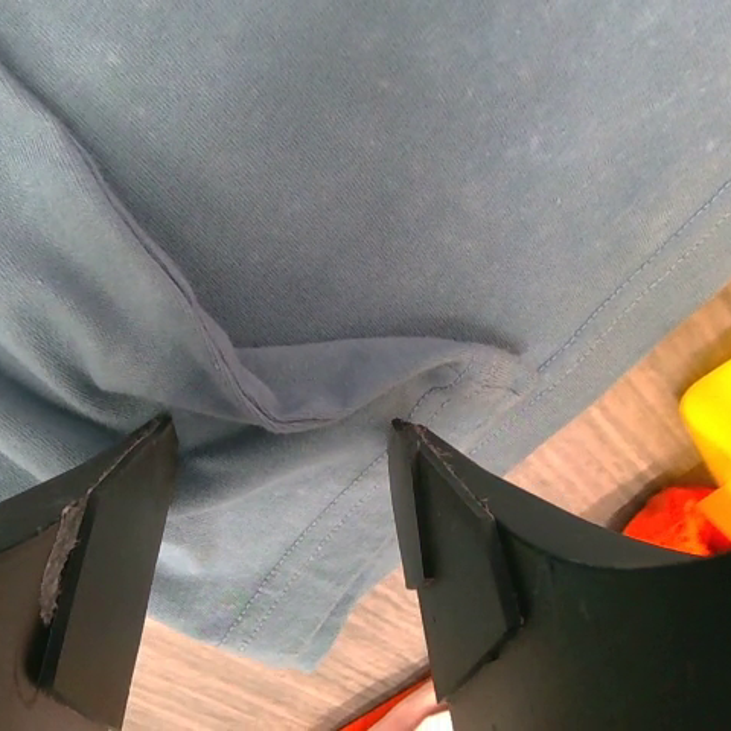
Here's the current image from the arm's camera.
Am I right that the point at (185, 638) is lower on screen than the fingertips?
Yes
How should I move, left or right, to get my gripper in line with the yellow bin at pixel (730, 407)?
Right
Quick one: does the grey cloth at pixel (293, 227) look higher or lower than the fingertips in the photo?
Higher
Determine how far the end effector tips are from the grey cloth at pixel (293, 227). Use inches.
2.1 inches
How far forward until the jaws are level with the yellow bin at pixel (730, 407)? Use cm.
0.9 centimetres
